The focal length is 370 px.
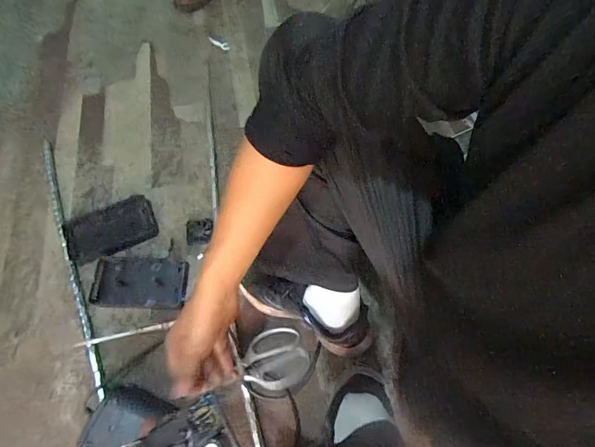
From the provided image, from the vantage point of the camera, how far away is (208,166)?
2.612 feet

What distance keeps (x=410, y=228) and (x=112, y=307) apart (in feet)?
1.79

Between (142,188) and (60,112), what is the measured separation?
1.141ft

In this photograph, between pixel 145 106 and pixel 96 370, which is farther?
pixel 145 106

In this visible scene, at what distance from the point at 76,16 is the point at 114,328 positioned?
2.838 ft

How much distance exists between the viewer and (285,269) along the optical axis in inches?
21.74

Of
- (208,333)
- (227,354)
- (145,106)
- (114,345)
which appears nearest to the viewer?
(208,333)

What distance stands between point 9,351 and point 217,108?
2.097ft

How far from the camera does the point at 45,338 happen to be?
0.65 metres

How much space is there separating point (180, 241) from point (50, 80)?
23.20 inches

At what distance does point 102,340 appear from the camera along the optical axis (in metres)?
0.63

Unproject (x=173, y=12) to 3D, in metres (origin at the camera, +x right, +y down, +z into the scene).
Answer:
(-0.343, -0.582, 1.013)

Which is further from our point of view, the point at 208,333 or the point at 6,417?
the point at 6,417

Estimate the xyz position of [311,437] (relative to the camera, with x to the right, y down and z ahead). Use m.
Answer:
(0.023, 0.348, 0.597)

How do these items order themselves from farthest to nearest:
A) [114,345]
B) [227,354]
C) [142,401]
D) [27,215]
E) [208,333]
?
1. [27,215]
2. [114,345]
3. [142,401]
4. [227,354]
5. [208,333]

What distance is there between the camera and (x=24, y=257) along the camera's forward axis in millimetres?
718

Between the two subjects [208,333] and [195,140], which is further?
[195,140]

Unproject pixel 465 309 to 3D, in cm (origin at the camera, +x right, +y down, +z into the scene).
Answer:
(20.3, 10.4, 44.4)

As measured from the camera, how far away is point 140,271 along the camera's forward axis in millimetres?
699

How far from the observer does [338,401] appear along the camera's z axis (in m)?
0.53

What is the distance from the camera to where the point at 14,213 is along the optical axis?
2.447ft

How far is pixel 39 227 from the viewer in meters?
0.74

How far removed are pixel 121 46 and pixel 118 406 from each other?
90.2 cm
